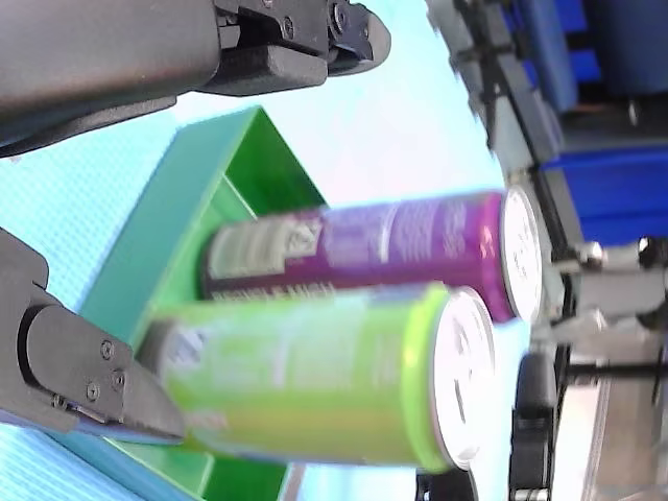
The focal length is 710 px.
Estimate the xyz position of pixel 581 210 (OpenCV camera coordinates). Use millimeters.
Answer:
(1446, -369, 3138)

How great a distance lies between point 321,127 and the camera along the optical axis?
0.43 metres

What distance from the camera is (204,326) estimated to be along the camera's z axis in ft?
0.77

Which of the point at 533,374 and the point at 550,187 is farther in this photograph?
the point at 550,187

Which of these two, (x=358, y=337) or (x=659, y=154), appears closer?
(x=358, y=337)

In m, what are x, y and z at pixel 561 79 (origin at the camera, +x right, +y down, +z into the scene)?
(0.831, -0.621, 1.882)

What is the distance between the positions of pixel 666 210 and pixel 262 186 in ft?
10.49

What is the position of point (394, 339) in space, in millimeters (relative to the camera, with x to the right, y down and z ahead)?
(29, 15, 190)

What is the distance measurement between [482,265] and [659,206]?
319.9 cm

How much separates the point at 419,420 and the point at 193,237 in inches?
6.55

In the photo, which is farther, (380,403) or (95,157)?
(95,157)

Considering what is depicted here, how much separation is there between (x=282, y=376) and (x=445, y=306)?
2.02 inches

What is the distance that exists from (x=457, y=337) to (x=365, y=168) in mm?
287

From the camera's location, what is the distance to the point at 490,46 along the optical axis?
2.15 m

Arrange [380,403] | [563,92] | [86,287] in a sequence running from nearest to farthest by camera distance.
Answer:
[380,403] < [86,287] < [563,92]

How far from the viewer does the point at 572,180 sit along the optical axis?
9.780ft

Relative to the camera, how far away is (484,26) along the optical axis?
2.27m

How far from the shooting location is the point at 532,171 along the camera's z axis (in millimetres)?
2736

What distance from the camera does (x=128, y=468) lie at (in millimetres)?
239

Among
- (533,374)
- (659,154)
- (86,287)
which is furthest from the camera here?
(659,154)

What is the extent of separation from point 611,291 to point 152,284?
3165 millimetres

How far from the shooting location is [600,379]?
2.63m

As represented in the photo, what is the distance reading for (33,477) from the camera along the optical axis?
235 mm
